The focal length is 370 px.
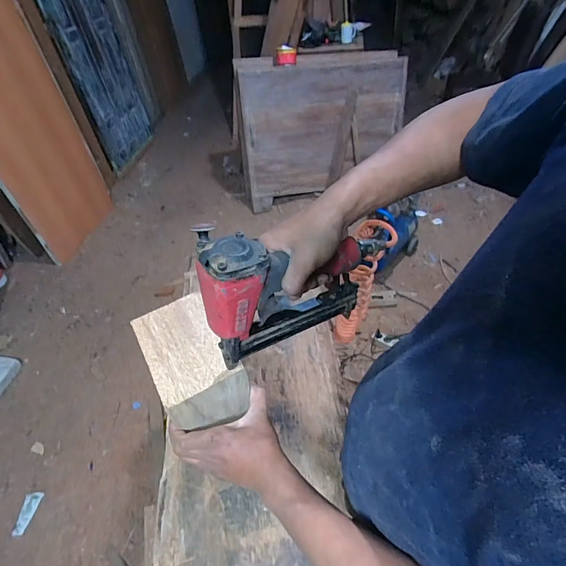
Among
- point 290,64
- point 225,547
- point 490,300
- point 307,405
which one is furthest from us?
point 290,64

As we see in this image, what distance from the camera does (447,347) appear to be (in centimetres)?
30.0

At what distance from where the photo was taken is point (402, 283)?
216.6cm

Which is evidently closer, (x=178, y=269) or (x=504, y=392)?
(x=504, y=392)

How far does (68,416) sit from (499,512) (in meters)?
1.880

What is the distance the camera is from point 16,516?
4.780ft

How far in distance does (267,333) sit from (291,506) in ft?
0.640

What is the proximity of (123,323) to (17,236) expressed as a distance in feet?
3.032

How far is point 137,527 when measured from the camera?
1415mm

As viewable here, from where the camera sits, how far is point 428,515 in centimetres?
31.6

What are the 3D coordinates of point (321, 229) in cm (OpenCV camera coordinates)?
(4.0, -5.6, 38.8)

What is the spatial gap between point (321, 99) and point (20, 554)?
288.4 cm

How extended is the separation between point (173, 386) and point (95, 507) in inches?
56.64

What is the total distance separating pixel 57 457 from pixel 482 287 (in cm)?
188.4

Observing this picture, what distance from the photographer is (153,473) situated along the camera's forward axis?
5.023ft

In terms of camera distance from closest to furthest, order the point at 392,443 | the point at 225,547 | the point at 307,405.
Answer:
1. the point at 392,443
2. the point at 225,547
3. the point at 307,405

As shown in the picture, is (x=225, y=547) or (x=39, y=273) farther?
(x=39, y=273)

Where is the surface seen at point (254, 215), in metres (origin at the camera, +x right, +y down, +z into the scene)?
(-0.216, -0.519, 2.850)

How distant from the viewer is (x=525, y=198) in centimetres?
27.3

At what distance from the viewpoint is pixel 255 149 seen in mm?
2706

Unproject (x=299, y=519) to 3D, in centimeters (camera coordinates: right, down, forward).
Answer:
(1.8, 25.9, 40.6)

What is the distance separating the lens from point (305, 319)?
489mm

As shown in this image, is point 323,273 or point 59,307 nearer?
point 323,273
